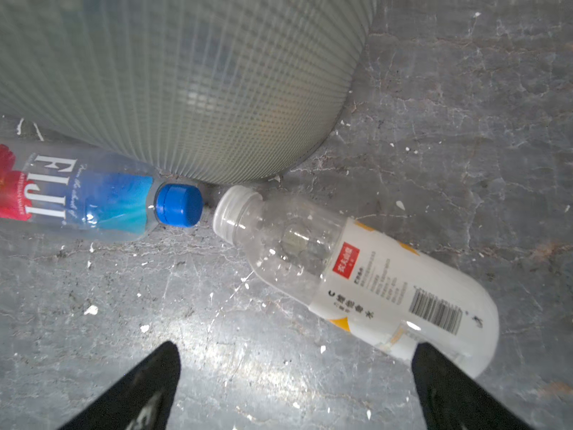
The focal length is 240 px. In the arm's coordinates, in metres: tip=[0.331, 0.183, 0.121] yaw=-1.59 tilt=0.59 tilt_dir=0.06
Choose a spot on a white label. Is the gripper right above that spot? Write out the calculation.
White label: at (374, 287)
Where the gripper would land: (306, 311)
Error right in the picture ~ 0.040 m
Error up in the picture ~ 0.019 m
Picture right, in the arm's axes = (cos(yaw), sin(yaw)) = (cos(-1.59), sin(-1.59)) = (-0.019, -1.000)
Picture up, in the arm's axes = (-sin(yaw), cos(yaw)) = (1.000, -0.019)
Move = error right * picture right + error up * picture up = 0.040 * (-0.019, -1.000) + 0.019 * (1.000, -0.019) = (0.018, -0.040) m
Goal = tip + move = (0.331, 0.183) + (0.018, -0.040) = (0.349, 0.143) m
Length of the move = sqrt(0.018**2 + (-0.040)**2) = 0.044 m
Lined up (within 0.02 m)? 0.044 >= 0.02, so no
